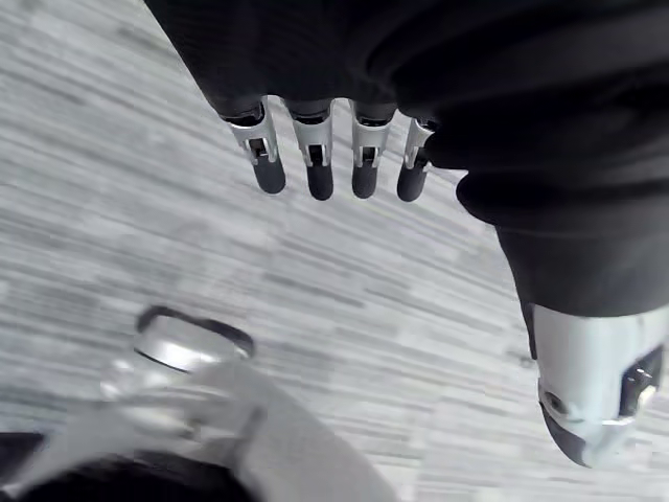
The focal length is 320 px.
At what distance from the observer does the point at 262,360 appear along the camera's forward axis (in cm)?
59.3

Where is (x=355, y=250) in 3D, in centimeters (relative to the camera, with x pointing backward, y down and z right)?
(-66.1, -2.2, 2.6)

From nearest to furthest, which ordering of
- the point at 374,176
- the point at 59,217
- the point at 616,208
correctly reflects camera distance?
the point at 616,208
the point at 374,176
the point at 59,217

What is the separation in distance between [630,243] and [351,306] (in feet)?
2.006

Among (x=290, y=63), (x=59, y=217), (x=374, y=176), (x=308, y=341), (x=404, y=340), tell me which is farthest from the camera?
(x=404, y=340)

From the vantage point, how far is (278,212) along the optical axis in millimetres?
594

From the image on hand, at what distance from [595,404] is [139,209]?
590 millimetres

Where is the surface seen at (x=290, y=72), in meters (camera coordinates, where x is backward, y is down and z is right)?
(-0.079, -0.047, -0.013)

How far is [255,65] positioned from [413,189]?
0.113m

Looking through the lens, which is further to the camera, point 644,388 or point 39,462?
point 39,462

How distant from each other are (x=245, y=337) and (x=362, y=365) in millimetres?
257

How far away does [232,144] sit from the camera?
556 mm

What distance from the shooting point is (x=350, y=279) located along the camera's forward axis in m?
0.659

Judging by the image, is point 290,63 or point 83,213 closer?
point 290,63

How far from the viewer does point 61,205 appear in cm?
47.3

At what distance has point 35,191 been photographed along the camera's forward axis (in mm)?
460

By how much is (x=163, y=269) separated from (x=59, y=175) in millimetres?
197

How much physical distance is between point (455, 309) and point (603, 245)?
0.755 meters

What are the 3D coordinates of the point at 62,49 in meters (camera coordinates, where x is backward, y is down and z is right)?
(-0.463, -0.313, -0.417)

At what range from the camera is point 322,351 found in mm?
642

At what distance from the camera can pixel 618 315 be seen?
0.075m

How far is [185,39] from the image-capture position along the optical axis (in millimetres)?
69

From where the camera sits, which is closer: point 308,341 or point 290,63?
point 290,63
